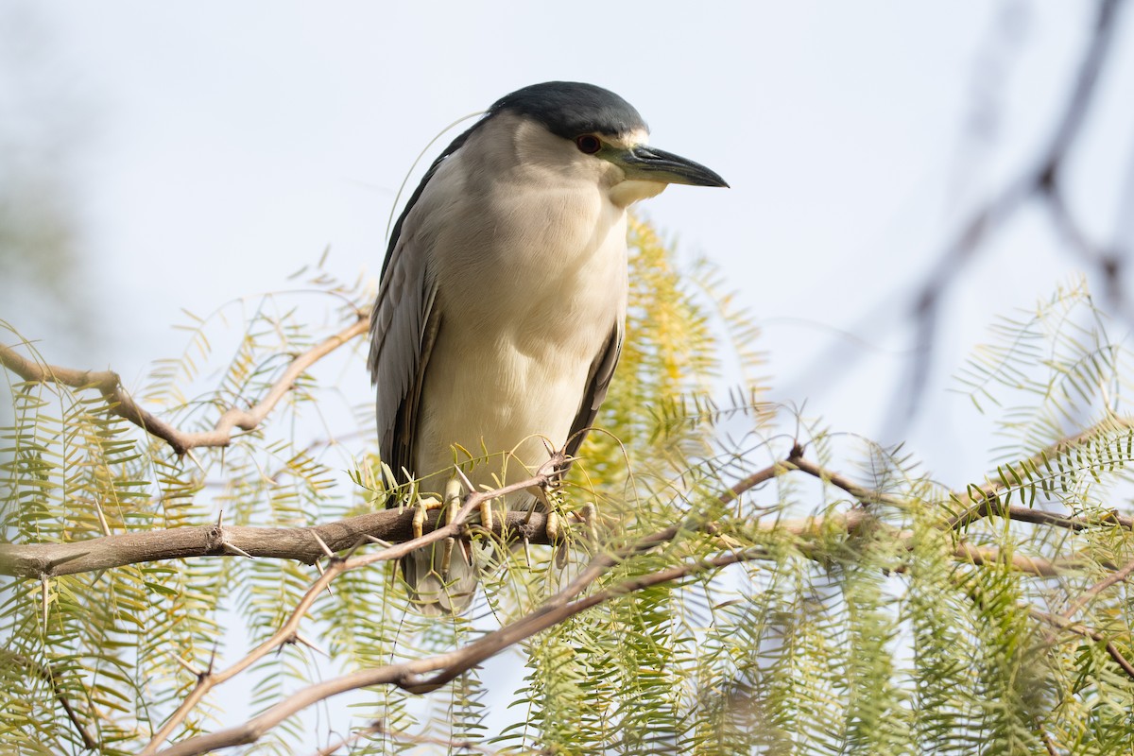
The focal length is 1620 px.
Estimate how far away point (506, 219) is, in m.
1.119
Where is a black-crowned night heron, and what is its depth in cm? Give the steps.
Location: (509, 300)
Opposite edges: (409, 590), (582, 86)
Size in the image = √((582 − 409)² + (590 − 86)²) = 533 px
Real size ≈ 37.0 cm
Distance from the camera = focal length × real size ÷ size in the image = 1620 × 37.0 ÷ 533 = 112.5 cm
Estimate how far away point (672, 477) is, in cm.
72.6
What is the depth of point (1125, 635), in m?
0.702
